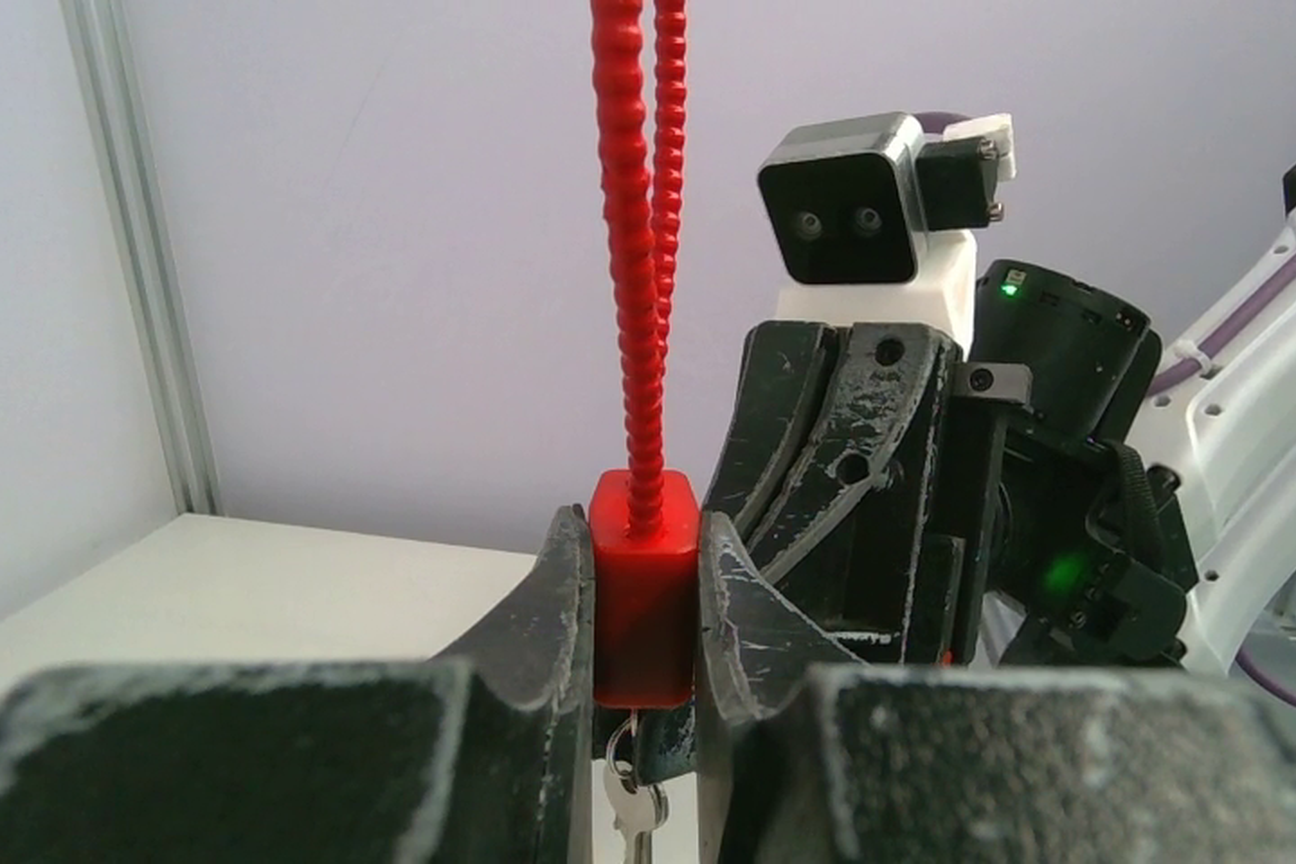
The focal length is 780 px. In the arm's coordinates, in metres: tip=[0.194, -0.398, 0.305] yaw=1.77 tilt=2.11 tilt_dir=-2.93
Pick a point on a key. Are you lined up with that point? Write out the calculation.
Key: pixel (638, 801)
Where the gripper would land if lowered straight down: below the image
Error right in the image: about -0.002 m
Error up in the image: about -0.015 m, after correcting for the viewing angle (in raw pixels, the point is above the landing spot)
Image right, in the arm's axes = (cos(yaw), sin(yaw)) = (cos(1.77), sin(1.77)) = (-0.198, 0.980)
Image up, in the arm's axes = (-sin(yaw), cos(yaw)) = (-0.980, -0.198)
Move = error right * image right + error up * image up = -0.002 * (-0.198, 0.980) + (-0.015) * (-0.980, -0.198) = (0.015, 0.001) m
Goal = tip + move = (0.194, -0.398) + (0.015, 0.001) = (0.209, -0.397) m
Length of the move = sqrt(0.015^2 + 0.001^2) = 0.015 m
Lined up (within 0.02 m)? 0.015 < 0.02, so yes
